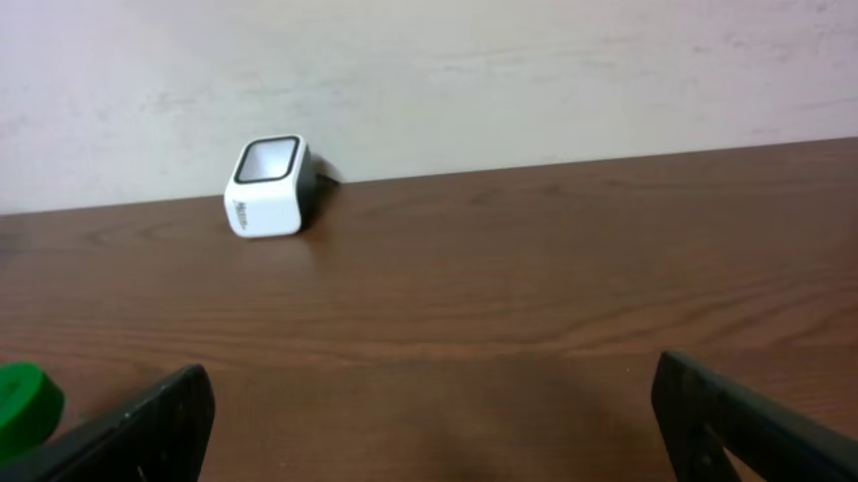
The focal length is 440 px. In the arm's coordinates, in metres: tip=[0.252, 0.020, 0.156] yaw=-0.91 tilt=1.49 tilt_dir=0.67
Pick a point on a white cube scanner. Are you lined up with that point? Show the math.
White cube scanner: at (270, 196)
Spot straight below the gripper: below the image
Offset right in the image ≈ -0.185 m
Offset up in the image ≈ 0.369 m
Image right, in the arm's axes = (cos(yaw), sin(yaw)) = (cos(-0.91), sin(-0.91)) = (0.614, -0.790)
Image up, in the arm's axes = (-sin(yaw), cos(yaw)) = (0.790, 0.614)
Move = offset right × image right + offset up × image up = -0.185 × (0.614, -0.790) + 0.369 × (0.790, 0.614) = (0.178, 0.373) m
Goal = tip + move = (0.252, 0.020) + (0.178, 0.373) = (0.430, 0.393) m
Distance to move = √(0.178² + 0.373²) = 0.413 m
Lined up (within 0.02 m)? 0.413 ≥ 0.02, so no
